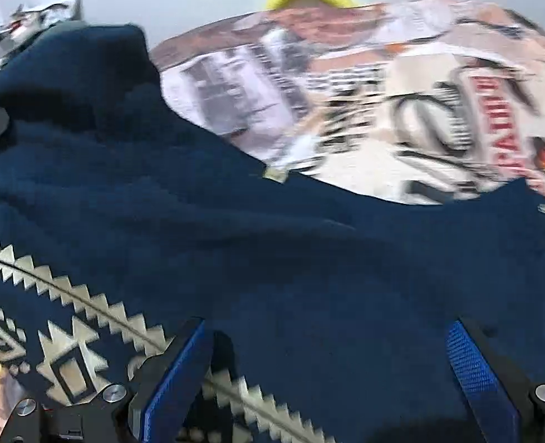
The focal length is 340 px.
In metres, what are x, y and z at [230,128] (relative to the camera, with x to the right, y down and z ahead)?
(-0.059, -0.125, 0.452)

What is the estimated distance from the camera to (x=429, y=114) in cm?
32.9

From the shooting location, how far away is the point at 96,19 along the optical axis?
4.300 feet

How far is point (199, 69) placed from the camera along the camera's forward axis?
1.616 ft

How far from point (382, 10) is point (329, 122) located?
0.278 meters

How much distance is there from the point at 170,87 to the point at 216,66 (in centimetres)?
7.8

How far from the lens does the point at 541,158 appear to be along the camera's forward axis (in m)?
0.287

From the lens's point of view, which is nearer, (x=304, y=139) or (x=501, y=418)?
(x=501, y=418)

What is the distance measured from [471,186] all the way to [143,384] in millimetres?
262

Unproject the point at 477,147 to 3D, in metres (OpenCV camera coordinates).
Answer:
(0.213, -0.081, 0.308)

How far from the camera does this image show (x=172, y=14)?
4.103 ft

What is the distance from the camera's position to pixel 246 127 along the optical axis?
0.450m

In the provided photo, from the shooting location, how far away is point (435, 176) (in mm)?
257

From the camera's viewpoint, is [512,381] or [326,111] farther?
[326,111]

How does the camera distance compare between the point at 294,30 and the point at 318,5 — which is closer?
the point at 294,30

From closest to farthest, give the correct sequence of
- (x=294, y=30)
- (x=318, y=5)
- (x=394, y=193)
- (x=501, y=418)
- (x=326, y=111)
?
(x=501, y=418) < (x=394, y=193) < (x=326, y=111) < (x=294, y=30) < (x=318, y=5)

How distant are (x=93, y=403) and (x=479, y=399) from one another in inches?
4.06

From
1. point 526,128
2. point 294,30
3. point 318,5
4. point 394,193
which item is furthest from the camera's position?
point 318,5

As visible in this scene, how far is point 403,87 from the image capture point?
0.366m

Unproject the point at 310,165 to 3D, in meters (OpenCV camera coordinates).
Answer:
(0.036, -0.054, 0.327)

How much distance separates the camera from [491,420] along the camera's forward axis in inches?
2.52

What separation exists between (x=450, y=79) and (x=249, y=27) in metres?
0.354

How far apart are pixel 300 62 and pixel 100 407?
1.702ft
